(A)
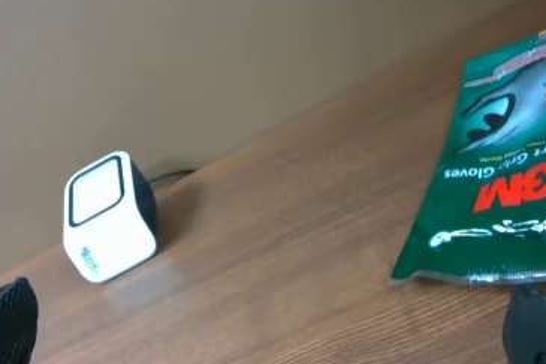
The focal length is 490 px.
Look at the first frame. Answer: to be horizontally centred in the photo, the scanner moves right.
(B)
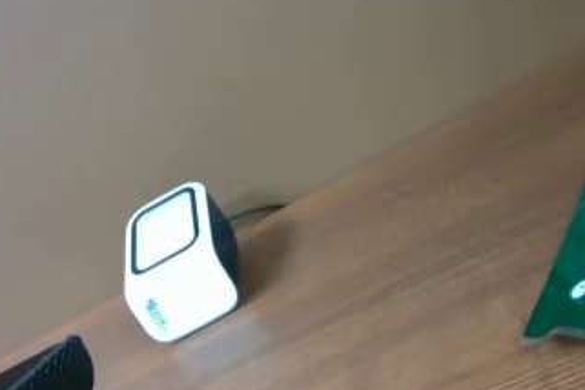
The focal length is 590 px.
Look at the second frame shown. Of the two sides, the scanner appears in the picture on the left.
